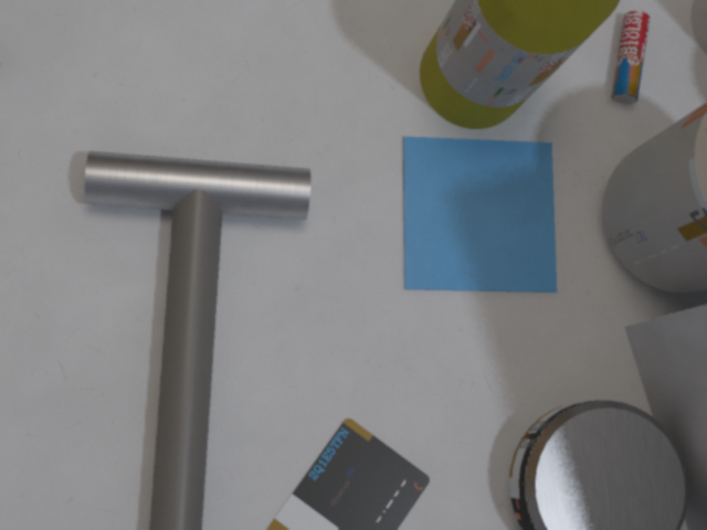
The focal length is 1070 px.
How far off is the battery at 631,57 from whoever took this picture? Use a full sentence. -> The photo places the battery at 631,57 at a depth of 59.0 cm.
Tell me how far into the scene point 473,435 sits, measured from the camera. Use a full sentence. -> Along the camera's viewing axis, point 473,435 is 55.6 cm out.
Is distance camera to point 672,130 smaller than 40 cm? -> nope
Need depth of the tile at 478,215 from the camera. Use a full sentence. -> Along the camera's viewing axis, the tile at 478,215 is 57.4 cm out.
